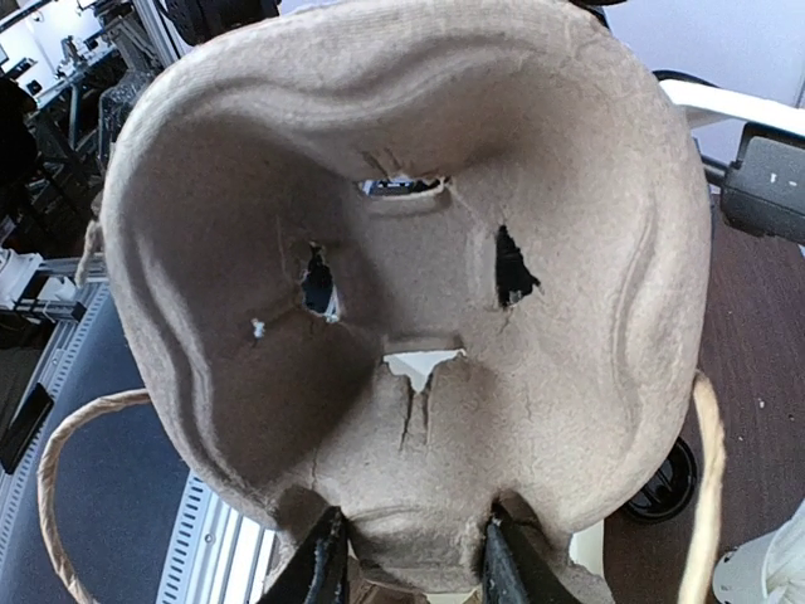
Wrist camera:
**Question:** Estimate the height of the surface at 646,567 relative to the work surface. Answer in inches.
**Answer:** Approximately 0.0 inches

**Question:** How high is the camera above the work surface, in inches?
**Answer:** Approximately 16.4 inches

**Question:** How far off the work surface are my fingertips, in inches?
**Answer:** Approximately 12.3 inches

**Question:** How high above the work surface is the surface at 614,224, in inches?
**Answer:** Approximately 14.6 inches

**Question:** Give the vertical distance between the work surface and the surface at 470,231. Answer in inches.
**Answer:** Approximately 13.6 inches

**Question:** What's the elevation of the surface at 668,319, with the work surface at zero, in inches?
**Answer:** Approximately 14.3 inches

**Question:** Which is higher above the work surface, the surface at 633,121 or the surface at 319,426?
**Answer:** The surface at 633,121

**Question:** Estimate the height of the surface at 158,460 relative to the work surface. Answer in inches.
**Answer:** Approximately 0.0 inches

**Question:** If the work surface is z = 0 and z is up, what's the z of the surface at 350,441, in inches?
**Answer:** Approximately 12.7 inches

